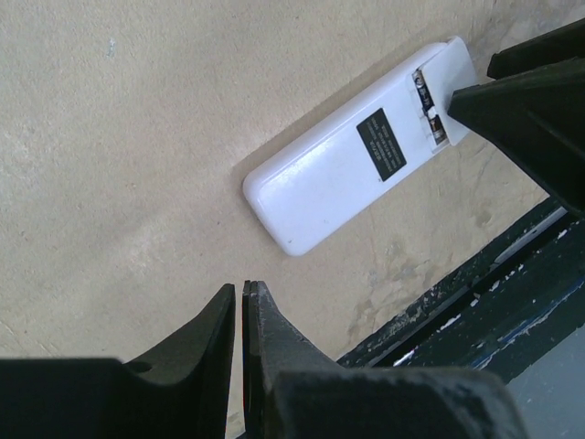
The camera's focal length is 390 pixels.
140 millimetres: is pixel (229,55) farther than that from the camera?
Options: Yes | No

Yes

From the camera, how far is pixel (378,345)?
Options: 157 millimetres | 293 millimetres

293 millimetres

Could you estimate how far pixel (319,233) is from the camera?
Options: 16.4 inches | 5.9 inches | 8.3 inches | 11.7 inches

8.3 inches

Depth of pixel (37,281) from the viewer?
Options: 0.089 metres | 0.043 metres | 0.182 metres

0.182 metres

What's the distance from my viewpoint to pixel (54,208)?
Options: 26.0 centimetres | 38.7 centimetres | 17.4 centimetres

17.4 centimetres

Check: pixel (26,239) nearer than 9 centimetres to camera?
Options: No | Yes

No

